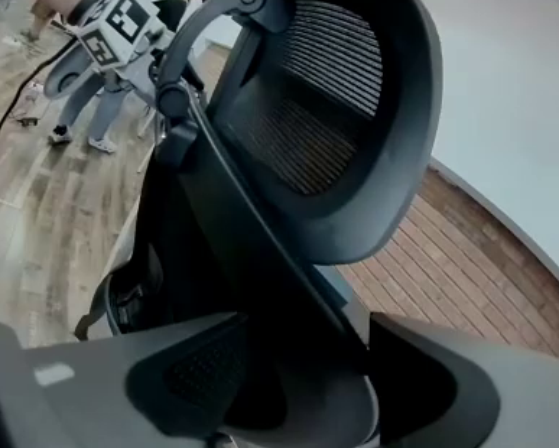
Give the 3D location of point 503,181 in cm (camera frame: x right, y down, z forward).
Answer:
(82.8, -14.7, 55.8)

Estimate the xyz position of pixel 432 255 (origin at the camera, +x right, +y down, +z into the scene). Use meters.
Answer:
(0.605, 0.134, 0.744)

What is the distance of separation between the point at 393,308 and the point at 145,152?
2.330 m

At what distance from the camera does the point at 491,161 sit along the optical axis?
0.591 m

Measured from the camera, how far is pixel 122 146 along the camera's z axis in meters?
1.779

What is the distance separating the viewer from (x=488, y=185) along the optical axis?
59.5cm

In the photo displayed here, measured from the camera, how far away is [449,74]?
715 mm

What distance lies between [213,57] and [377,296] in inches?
134.96

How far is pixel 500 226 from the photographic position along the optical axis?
593 mm

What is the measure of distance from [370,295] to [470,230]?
49.1 centimetres

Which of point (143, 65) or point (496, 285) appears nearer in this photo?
point (143, 65)

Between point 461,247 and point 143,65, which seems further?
point 461,247

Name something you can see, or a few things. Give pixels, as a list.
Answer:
- office chair (335, 85)

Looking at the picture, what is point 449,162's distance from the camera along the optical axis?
703mm

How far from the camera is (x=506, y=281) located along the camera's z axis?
552 millimetres

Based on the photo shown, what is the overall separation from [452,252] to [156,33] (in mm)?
1050

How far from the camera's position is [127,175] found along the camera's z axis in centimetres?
162.6
